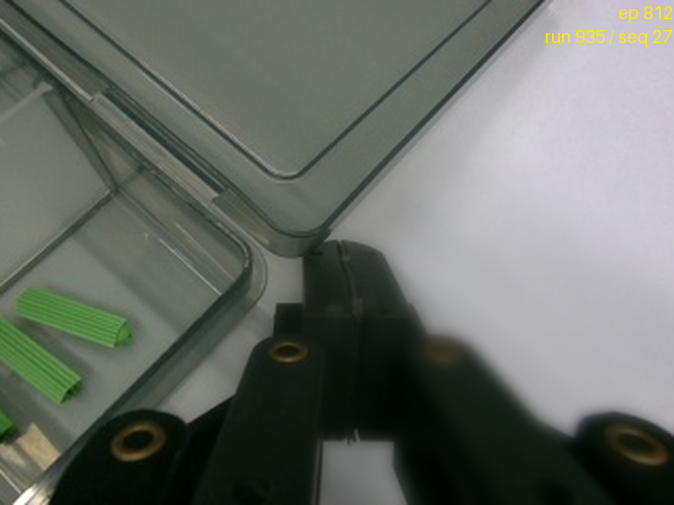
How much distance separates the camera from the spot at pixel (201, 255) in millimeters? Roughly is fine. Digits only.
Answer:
111
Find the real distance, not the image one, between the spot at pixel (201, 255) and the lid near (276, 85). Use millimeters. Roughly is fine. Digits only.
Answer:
54
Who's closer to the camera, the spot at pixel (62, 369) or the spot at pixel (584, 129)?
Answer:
spot at pixel (62, 369)
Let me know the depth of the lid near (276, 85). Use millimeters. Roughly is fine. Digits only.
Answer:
128
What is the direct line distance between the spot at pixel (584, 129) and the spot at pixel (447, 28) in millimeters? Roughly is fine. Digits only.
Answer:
51
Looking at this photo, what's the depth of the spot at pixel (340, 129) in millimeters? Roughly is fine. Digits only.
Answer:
126
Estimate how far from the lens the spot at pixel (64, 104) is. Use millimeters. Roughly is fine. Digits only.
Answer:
78
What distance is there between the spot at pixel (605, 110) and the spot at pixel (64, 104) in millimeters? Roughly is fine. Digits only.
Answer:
148
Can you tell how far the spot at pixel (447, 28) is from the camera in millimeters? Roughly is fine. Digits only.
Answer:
144
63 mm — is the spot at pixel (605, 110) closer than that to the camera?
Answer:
No
